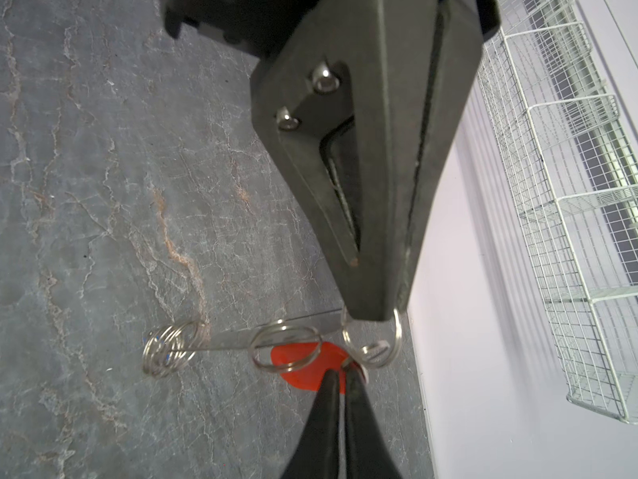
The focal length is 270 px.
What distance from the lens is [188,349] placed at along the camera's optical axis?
0.954ft

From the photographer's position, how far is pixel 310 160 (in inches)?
3.70

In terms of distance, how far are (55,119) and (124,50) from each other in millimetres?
116

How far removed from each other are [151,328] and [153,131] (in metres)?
0.205

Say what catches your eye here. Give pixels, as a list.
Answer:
- orange-red tag (306, 376)

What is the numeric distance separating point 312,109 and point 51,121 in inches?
12.42

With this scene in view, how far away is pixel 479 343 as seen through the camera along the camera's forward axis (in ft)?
1.605

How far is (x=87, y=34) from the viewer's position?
11.94 inches

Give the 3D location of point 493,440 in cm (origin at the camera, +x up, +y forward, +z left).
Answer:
(-33.2, 46.2, -30.9)

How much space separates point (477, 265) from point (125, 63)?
0.608 metres

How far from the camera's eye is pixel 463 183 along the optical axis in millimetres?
533

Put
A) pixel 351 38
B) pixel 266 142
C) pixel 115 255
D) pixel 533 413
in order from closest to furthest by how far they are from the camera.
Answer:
pixel 351 38
pixel 266 142
pixel 115 255
pixel 533 413

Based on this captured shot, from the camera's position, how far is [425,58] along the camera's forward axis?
61mm

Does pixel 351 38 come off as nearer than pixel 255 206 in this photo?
Yes

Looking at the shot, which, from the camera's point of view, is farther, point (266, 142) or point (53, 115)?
point (53, 115)

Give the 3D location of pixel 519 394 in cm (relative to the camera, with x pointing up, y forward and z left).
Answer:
(-24.7, 43.9, -34.4)

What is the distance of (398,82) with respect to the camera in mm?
58

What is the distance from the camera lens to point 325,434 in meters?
0.068
